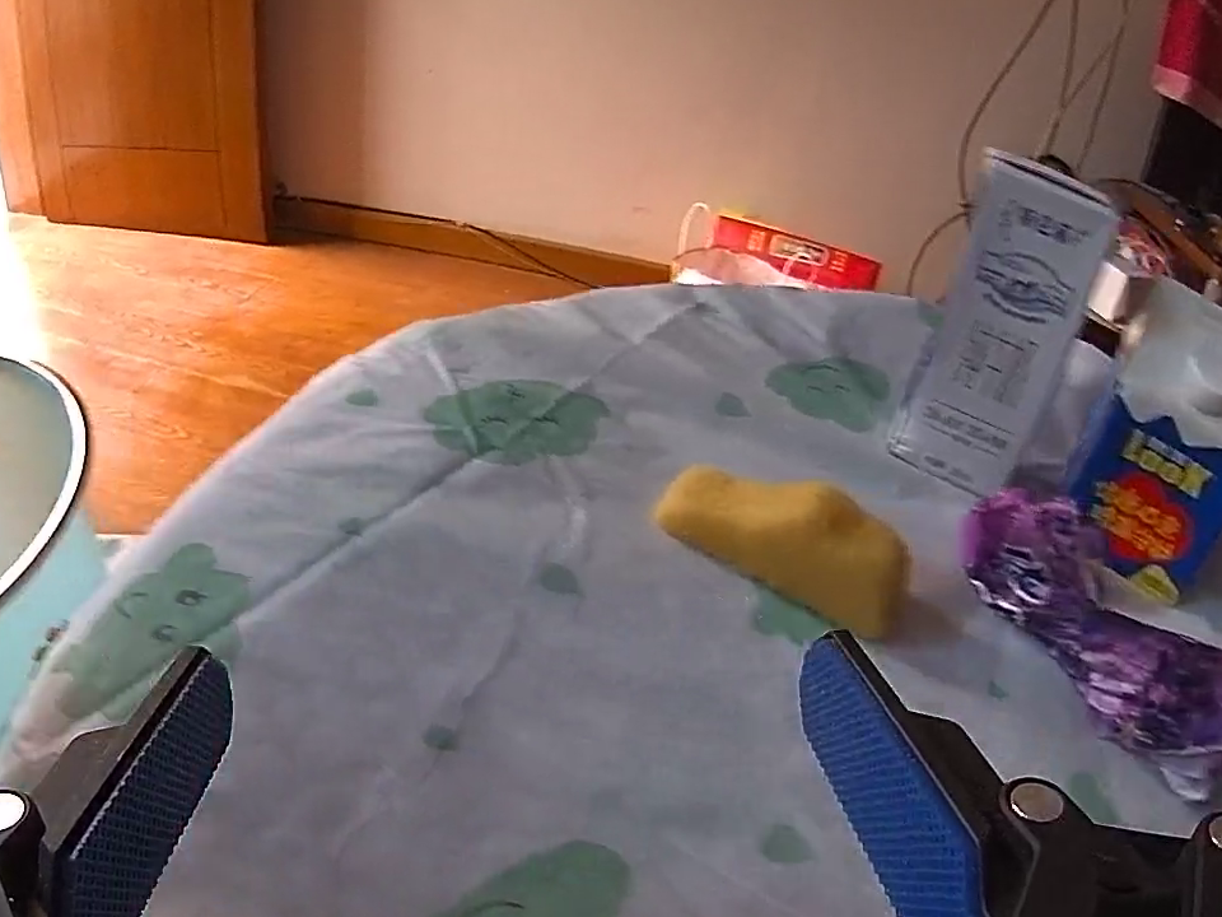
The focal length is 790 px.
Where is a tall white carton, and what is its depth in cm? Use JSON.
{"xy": [1010, 327], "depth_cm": 24.9}
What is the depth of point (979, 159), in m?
1.329
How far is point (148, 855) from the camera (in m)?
0.077
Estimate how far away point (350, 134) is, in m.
1.734
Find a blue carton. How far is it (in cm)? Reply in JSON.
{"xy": [1169, 468], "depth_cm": 22.2}
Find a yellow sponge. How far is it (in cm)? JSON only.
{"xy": [787, 544], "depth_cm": 22.5}
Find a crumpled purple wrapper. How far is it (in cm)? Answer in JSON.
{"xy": [1143, 659], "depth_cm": 17.5}
